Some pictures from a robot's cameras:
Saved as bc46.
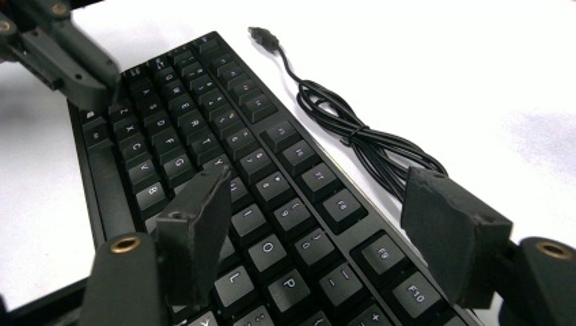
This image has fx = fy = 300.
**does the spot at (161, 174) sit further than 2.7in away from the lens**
yes

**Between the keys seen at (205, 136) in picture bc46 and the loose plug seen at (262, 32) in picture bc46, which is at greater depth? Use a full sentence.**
Depth comparison of the keys seen at (205, 136) in picture bc46 and the loose plug seen at (262, 32) in picture bc46: the farther is the loose plug.

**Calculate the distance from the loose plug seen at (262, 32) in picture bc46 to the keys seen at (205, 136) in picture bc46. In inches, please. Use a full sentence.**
The loose plug seen at (262, 32) in picture bc46 and the keys seen at (205, 136) in picture bc46 are 5.1in apart.

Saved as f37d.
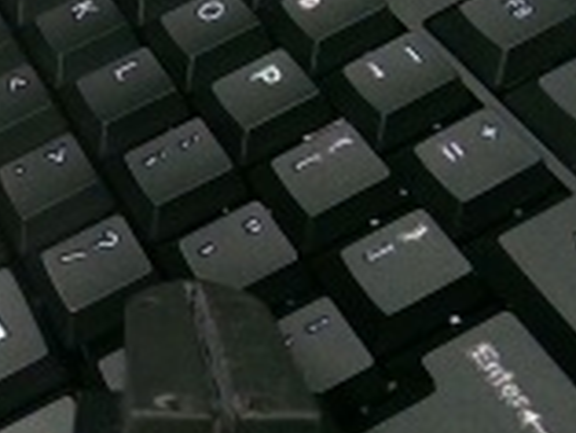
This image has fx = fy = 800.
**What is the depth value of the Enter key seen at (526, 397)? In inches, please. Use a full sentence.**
The distance between the lens and the Enter key seen at (526, 397) is 4.2in.

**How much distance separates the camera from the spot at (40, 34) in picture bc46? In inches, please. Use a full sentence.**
The spot at (40, 34) in picture bc46 lies at roughly 5.7in from the camera.

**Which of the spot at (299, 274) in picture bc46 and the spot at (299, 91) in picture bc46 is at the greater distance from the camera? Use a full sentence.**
Of the spot at (299, 274) in picture bc46 and the spot at (299, 91) in picture bc46, the more distant from the viewpoint is the spot at (299, 91) in picture bc46.

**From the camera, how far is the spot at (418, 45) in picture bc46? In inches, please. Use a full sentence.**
From where the picture was taken, the spot at (418, 45) in picture bc46 is about 9.4in away.

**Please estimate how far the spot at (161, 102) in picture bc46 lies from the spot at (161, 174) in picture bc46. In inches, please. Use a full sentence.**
The 3D distance between the spot at (161, 102) in picture bc46 and the spot at (161, 174) in picture bc46 comes to 2.4in.

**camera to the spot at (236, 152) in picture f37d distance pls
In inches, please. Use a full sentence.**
The distance between the lens and the spot at (236, 152) in picture f37d is 5.2in.

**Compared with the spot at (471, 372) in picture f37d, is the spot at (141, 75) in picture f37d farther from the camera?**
yes

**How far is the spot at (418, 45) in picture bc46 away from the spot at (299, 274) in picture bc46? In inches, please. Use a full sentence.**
A straight line from the spot at (418, 45) in picture bc46 to the spot at (299, 274) in picture bc46 would be 8.2in long.

